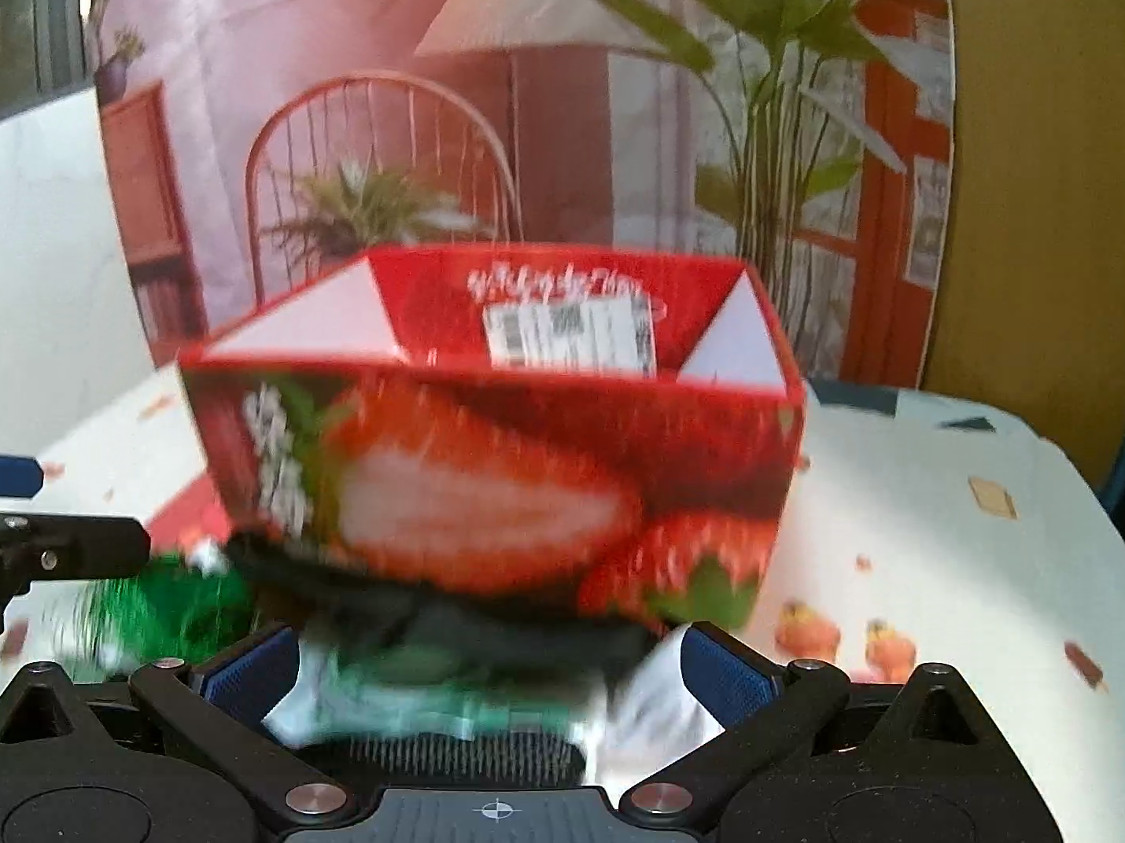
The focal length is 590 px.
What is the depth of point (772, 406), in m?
0.213
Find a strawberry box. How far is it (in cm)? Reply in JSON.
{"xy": [567, 426], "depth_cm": 24.7}
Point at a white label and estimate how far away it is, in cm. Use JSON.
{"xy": [594, 334], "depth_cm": 46.4}
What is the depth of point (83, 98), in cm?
82.7
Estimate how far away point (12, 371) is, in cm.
97.0
